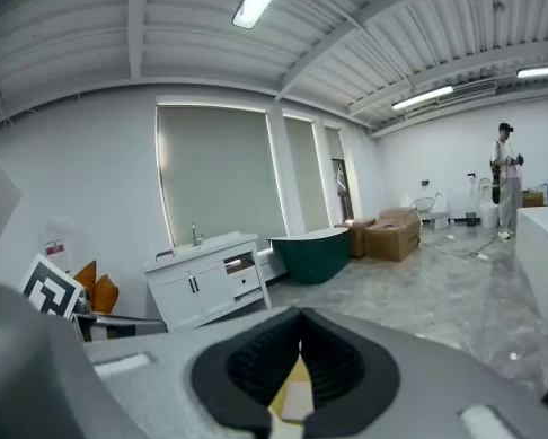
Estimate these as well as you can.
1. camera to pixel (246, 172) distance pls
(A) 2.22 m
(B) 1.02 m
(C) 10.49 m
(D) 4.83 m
(A) 2.22 m
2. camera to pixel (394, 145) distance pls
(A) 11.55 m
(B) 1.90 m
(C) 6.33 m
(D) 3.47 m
(D) 3.47 m
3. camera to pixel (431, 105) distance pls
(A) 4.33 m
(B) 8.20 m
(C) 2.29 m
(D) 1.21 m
(C) 2.29 m
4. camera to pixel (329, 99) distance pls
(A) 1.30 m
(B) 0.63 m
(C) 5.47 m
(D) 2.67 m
(D) 2.67 m
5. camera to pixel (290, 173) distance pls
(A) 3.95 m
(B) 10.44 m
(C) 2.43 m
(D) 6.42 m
(C) 2.43 m
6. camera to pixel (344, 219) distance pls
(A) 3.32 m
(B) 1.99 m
(A) 3.32 m
